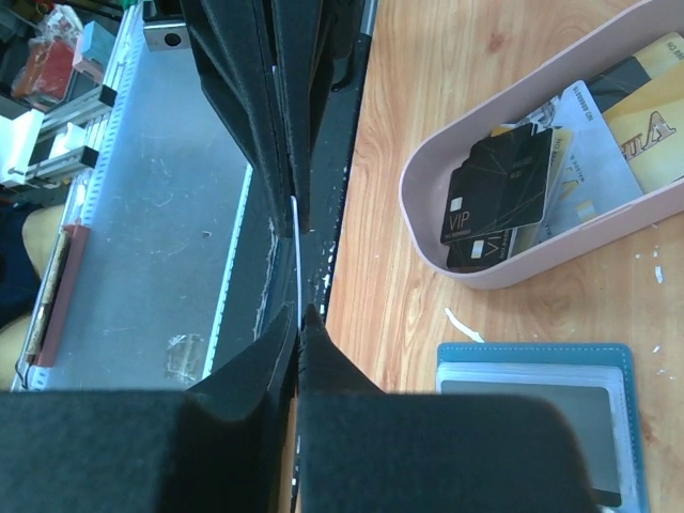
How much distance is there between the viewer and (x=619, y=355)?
239mm

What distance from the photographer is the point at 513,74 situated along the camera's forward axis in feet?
1.066

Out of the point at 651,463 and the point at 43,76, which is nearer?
the point at 651,463

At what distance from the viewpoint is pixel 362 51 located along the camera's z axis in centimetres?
42.2

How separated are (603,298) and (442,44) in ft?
0.764

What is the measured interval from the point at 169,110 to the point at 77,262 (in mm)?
251

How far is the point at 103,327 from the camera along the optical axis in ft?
1.825

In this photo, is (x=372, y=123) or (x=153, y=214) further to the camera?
(x=153, y=214)

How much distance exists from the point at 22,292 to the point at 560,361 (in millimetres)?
956

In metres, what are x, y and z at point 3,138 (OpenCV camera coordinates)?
(-0.650, -0.227, 0.842)

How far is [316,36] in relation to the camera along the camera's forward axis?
12.7cm

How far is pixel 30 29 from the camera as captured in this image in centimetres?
371.4

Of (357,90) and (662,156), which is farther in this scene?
(357,90)

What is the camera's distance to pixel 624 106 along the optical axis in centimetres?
25.2

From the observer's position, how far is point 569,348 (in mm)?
253

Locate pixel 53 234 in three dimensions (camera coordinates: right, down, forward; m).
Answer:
(-0.531, -0.040, 0.816)

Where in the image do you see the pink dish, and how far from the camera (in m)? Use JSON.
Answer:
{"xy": [511, 268], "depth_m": 0.251}

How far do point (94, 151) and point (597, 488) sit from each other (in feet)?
2.485
